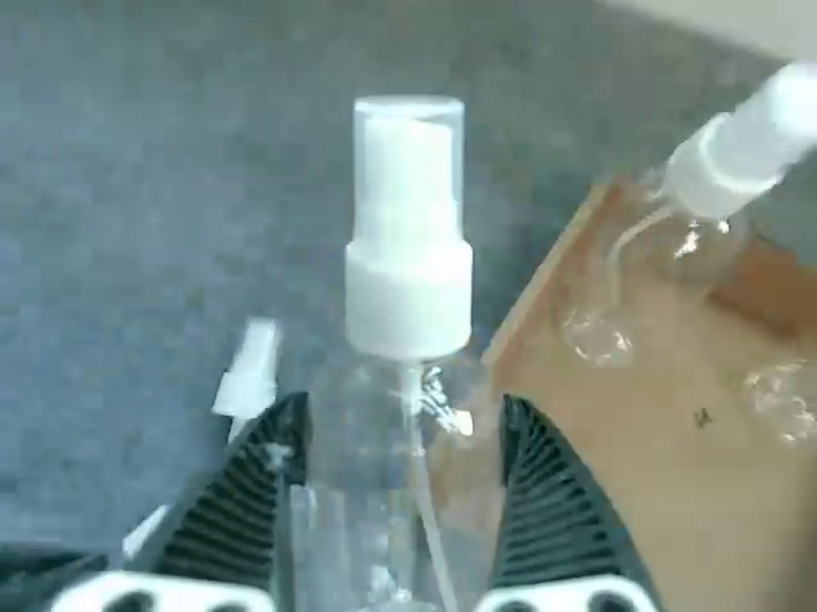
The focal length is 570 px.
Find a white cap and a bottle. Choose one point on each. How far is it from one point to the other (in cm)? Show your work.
White cap: at (410, 260), depth ≈ 9.6 cm
Bottle: at (679, 232), depth ≈ 17.0 cm
Gap across the image ≈ 7.9 cm
Depth gap = 17.0 - 9.6 = 7.4 cm
Straight-line distance = √(gap across the image² + depth gap²) = √(7.9² + 7.4²) = 10.8 cm
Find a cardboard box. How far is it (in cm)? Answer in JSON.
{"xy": [712, 497], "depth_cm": 22.9}
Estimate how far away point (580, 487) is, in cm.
9.4
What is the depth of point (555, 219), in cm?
28.8
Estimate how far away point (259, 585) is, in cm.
7.8
